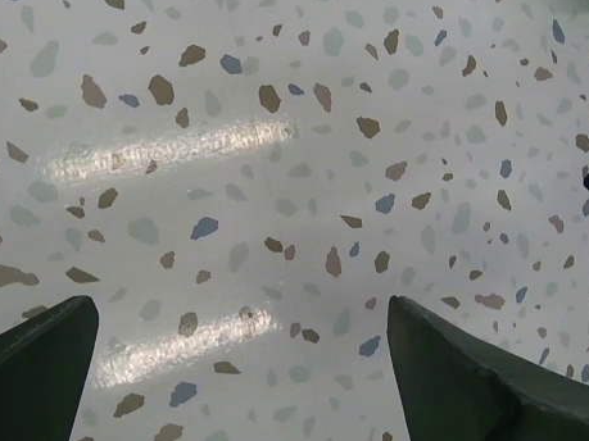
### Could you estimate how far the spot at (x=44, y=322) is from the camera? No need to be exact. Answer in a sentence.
From the lens, the spot at (x=44, y=322) is about 11 centimetres away.

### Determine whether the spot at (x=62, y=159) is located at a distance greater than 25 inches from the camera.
no

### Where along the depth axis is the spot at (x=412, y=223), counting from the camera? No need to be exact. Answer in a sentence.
In camera coordinates, the spot at (x=412, y=223) has a depth of 38 centimetres.

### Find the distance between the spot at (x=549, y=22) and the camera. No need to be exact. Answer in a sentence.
In this image, the depth of the spot at (x=549, y=22) is roughly 44 centimetres.

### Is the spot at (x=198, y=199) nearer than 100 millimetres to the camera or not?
no

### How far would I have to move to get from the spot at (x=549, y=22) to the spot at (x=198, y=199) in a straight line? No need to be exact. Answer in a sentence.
A straight line from the spot at (x=549, y=22) to the spot at (x=198, y=199) would be 35 centimetres long.

